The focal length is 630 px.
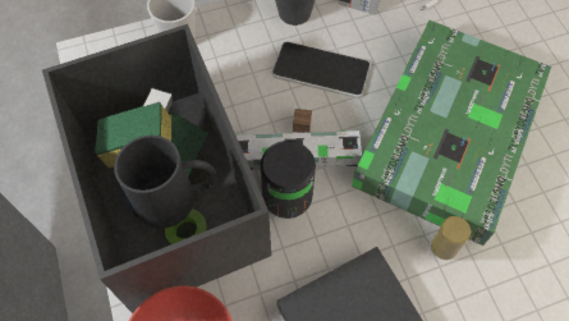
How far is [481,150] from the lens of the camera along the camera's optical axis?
2.956 ft

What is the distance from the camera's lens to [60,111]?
0.816m

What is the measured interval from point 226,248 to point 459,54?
482 mm

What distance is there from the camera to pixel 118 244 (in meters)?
0.900

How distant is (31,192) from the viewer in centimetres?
186.0

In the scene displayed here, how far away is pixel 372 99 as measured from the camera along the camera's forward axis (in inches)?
39.61

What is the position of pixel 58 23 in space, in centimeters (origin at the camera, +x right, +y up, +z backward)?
(-76.5, 46.5, -212.8)

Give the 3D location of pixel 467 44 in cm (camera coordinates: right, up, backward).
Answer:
(29.4, 18.6, -98.4)

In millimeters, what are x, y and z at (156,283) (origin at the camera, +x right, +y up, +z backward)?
(-157, -151, -796)

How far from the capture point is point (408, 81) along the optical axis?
0.953 metres

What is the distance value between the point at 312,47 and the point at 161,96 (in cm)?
28.5

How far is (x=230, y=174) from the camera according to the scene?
94.6 centimetres

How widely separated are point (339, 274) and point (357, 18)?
46.4cm

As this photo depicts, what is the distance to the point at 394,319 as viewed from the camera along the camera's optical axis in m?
0.822

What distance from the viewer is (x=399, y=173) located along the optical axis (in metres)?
0.886

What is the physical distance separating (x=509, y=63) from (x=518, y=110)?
86 mm
